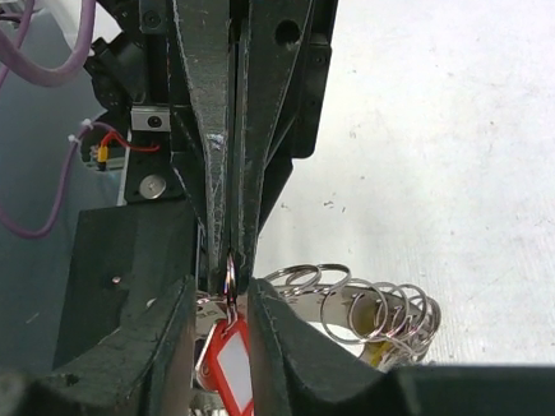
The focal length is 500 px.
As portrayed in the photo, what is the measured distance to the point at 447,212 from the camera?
0.47 m

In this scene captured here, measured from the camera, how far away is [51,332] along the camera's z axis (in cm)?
47.1

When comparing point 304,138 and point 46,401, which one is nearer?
point 46,401

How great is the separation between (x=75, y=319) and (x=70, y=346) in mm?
26

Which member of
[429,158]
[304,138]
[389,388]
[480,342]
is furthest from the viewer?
[429,158]

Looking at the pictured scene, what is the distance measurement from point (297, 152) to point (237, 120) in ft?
0.20

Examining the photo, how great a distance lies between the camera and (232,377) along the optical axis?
17.0cm

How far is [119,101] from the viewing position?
1.525ft

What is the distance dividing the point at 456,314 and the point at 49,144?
0.49m

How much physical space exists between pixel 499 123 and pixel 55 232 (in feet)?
1.54

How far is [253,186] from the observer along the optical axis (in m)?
0.16

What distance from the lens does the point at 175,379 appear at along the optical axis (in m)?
0.09

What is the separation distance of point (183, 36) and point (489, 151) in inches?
15.93

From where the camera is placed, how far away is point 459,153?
1.623 feet

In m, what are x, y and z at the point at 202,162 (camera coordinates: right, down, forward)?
(-0.030, -0.018, 0.195)

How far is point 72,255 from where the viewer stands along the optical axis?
0.51 metres

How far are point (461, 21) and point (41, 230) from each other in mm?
517

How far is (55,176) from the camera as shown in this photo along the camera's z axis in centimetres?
57.0

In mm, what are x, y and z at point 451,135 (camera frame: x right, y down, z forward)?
(167, -70, 506)

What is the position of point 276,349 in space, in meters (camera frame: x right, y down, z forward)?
(0.000, 0.026, 0.092)

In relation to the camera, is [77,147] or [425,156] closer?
[425,156]

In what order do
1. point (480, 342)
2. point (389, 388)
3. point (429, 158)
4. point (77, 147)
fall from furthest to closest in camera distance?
point (77, 147)
point (429, 158)
point (480, 342)
point (389, 388)
